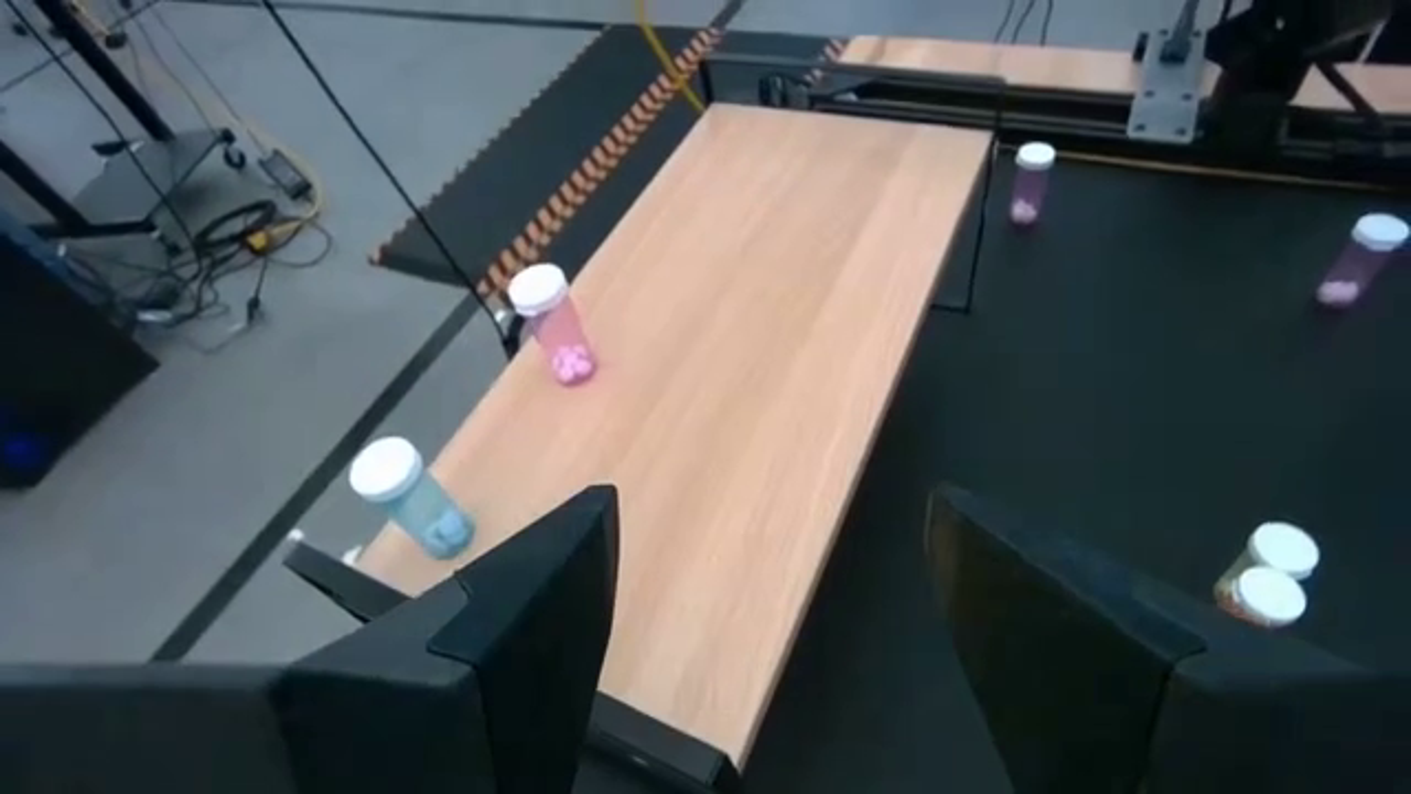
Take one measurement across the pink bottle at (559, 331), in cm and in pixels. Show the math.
Actual size ≈ 6.5 cm
Edge pixels: (528, 267), (584, 380)
Size in the image = sqrt((584 - 528)^2 + (380 - 267)^2) = 126 px
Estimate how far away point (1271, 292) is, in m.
0.507
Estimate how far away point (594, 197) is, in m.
2.155
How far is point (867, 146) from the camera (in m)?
0.452
